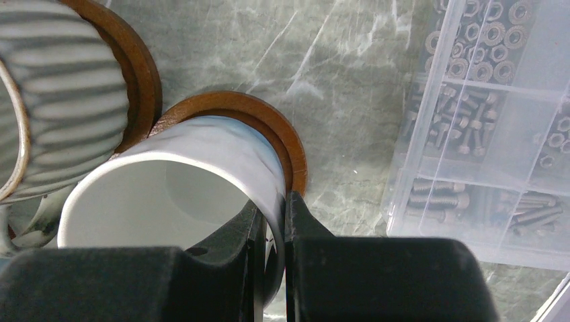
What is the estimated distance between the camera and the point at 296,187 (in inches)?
7.73

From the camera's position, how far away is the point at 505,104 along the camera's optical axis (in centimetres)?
18.2

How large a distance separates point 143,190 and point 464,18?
0.207 meters

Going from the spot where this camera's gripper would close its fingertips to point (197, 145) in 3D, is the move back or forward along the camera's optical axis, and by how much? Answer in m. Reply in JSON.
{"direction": "back", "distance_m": 0.036}

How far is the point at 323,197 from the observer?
21.1 cm

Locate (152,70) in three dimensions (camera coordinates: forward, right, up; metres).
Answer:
(0.177, -0.084, 0.055)

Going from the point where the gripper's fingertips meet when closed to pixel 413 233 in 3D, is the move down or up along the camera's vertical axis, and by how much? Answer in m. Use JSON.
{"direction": "down", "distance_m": 0.025}

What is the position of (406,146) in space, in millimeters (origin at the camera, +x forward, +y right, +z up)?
(189, 76, 9)

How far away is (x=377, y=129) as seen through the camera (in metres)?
0.195

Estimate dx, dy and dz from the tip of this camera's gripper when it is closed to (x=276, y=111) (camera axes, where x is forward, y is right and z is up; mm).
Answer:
(29, -3, 48)

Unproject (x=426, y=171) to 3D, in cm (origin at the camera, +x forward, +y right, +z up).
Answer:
(16.2, 7.6, -0.7)

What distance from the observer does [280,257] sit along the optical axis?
4.42 inches

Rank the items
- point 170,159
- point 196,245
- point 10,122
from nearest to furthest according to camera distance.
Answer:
point 196,245 < point 170,159 < point 10,122

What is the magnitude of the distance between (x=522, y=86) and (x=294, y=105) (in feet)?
0.465

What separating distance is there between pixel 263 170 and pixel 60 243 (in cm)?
8.3

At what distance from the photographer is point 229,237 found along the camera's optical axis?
85 millimetres

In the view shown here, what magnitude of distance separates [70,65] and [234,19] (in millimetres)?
91

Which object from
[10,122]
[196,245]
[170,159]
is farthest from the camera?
[10,122]

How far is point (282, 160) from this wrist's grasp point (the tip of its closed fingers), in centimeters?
4.4

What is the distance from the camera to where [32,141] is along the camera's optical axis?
0.110 metres

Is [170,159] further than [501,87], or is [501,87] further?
[501,87]

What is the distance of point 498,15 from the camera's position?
0.551ft

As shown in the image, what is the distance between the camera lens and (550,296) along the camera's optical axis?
24.0cm

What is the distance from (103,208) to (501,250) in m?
0.219

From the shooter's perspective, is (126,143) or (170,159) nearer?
(170,159)

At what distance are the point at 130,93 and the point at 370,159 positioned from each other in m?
0.161
